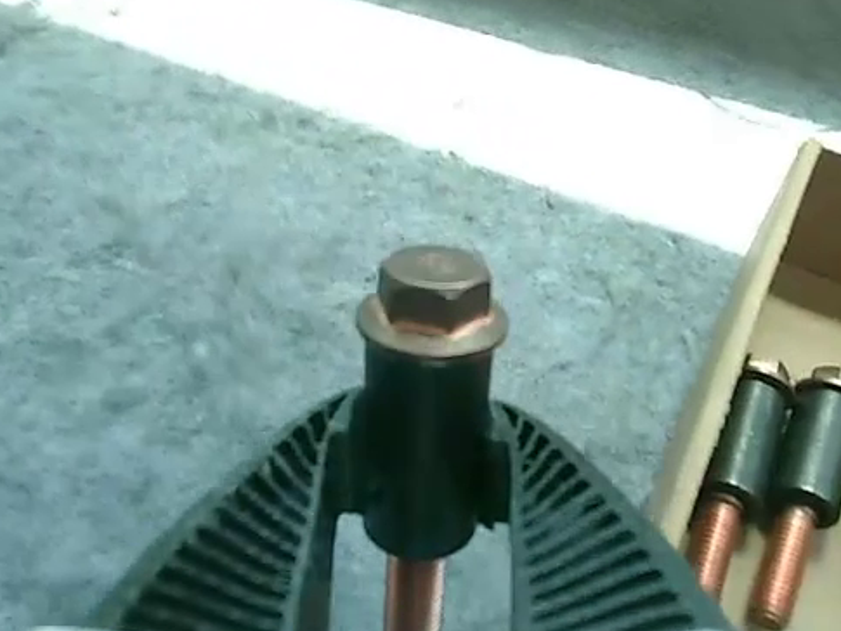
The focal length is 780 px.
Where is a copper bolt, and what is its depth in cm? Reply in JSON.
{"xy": [779, 581], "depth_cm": 18.7}
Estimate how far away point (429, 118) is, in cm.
31.2
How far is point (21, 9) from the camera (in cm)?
34.1
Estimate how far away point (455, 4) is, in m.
0.372
